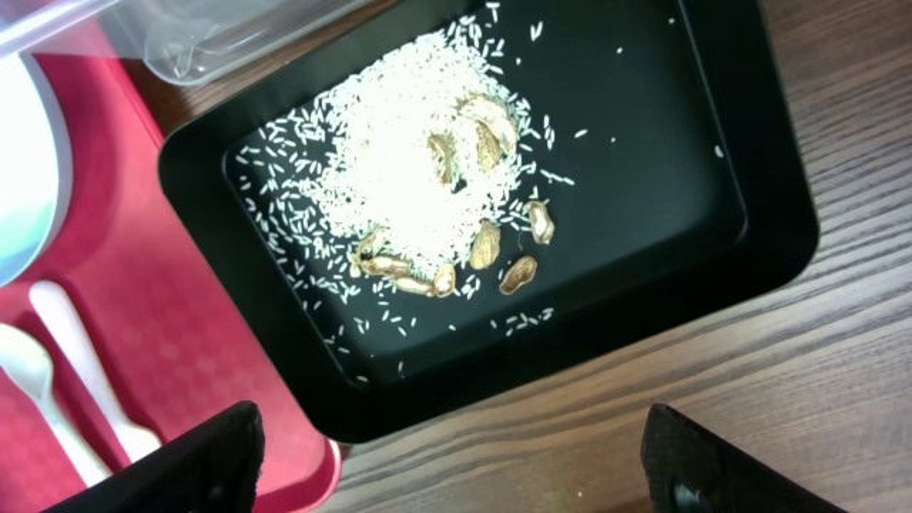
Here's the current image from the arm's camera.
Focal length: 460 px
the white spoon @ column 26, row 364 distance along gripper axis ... 0.160 metres
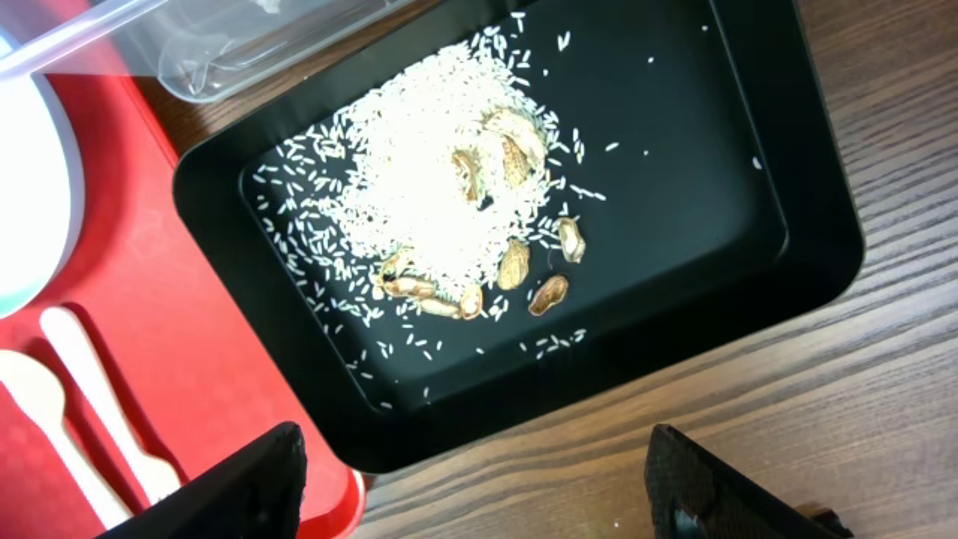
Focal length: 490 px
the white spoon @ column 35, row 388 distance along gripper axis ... 0.160 metres
